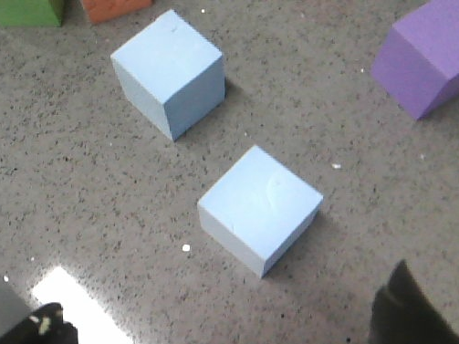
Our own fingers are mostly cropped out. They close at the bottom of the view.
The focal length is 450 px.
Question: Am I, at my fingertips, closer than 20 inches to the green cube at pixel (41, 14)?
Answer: yes

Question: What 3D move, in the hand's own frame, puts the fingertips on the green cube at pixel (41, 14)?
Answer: left by 6.2 inches, then up by 3.6 inches, then forward by 13.3 inches

